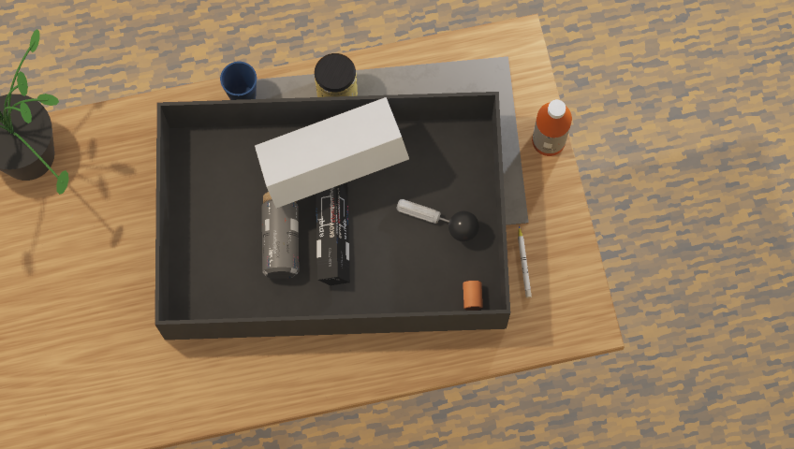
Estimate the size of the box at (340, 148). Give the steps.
Physical size: about 24.4 cm
Edges: (264, 177), (397, 128)
Size in the image = sqrt((397 - 264)^2 + (177 - 128)^2) = 142 px
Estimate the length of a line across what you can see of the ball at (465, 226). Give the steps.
Physical size: about 5.2 cm
Edges: (448, 226), (478, 226)
Size in the image = 478 - 448 = 30 px
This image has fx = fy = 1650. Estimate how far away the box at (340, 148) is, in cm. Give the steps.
Distance from the camera = focal length * physical size / size in the image = 1650 * 24.4 / 142 = 283.5 cm
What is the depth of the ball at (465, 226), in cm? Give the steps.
Distance from the camera = focal length * physical size / size in the image = 1650 * 5.2 / 30 = 286.0 cm
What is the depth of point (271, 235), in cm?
288.9
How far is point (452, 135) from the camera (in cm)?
300.5
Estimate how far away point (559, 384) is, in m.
3.826
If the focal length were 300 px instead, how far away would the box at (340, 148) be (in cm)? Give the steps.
Distance from the camera = focal length * physical size / size in the image = 300 * 24.4 / 142 = 51.5 cm
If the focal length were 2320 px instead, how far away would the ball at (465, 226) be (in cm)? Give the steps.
Distance from the camera = focal length * physical size / size in the image = 2320 * 5.2 / 30 = 402.1 cm
